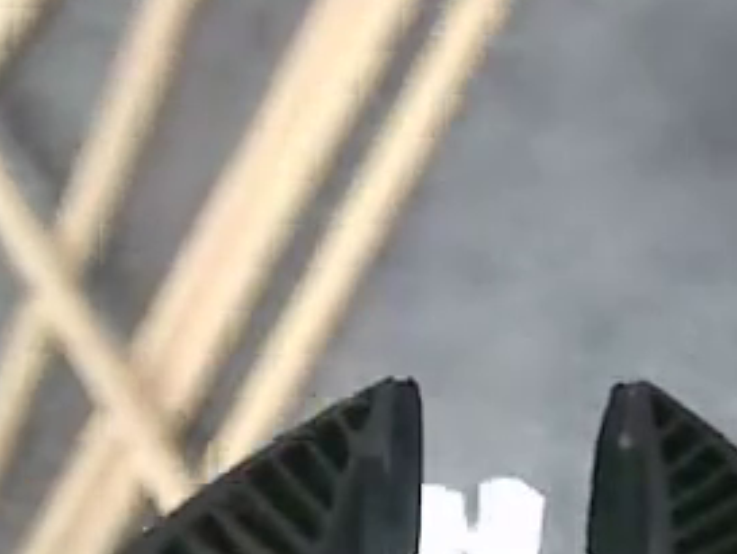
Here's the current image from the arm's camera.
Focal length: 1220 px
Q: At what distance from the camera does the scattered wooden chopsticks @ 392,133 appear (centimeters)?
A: 18.3 cm, roughly.
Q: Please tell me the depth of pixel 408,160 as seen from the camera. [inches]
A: Roughly 7.2 in from the viewpoint.
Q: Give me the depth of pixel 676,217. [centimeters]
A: 17.4 cm, roughly.
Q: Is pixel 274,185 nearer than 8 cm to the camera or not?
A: no
